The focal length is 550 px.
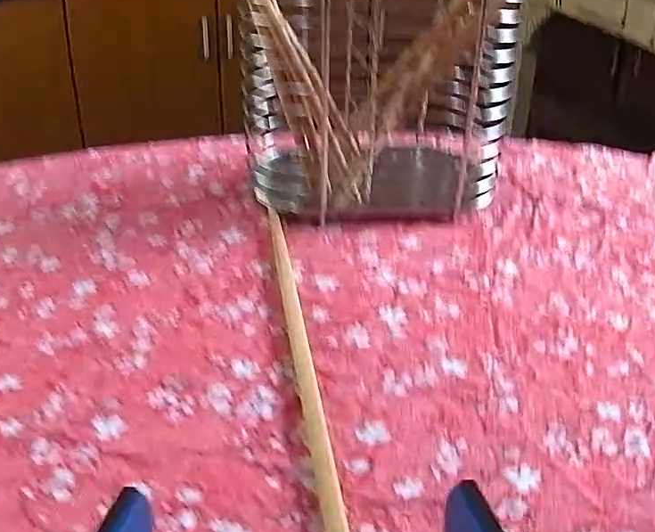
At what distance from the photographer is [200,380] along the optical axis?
0.194 metres

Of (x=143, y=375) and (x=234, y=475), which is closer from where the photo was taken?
(x=234, y=475)

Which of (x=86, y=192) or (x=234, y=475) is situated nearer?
(x=234, y=475)

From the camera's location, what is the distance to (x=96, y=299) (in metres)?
0.233

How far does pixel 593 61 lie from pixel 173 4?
1.157 m

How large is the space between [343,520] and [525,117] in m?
1.430

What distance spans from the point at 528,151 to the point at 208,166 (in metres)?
0.243

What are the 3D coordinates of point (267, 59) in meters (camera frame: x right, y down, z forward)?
(-0.028, -0.105, 0.262)

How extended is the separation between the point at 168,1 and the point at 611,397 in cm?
130.3

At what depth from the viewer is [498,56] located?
27.0cm

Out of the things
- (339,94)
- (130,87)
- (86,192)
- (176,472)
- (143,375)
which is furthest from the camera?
(130,87)

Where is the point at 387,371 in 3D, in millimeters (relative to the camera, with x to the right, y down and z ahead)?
(22, 39, 202)

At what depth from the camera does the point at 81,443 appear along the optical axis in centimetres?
16.6

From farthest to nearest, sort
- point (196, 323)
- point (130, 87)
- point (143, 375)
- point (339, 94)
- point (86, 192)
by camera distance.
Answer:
point (130, 87), point (86, 192), point (339, 94), point (196, 323), point (143, 375)

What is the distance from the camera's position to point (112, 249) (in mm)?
267

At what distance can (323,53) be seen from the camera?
0.853ft

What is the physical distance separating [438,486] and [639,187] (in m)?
0.338

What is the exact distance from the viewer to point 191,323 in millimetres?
220

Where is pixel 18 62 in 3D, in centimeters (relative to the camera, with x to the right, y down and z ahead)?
(-76.3, -54.7, 117.3)

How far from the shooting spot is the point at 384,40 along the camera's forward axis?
0.857 ft

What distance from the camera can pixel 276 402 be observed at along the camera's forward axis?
18.7cm

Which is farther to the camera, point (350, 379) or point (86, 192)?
point (86, 192)

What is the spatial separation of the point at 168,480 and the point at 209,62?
4.261ft
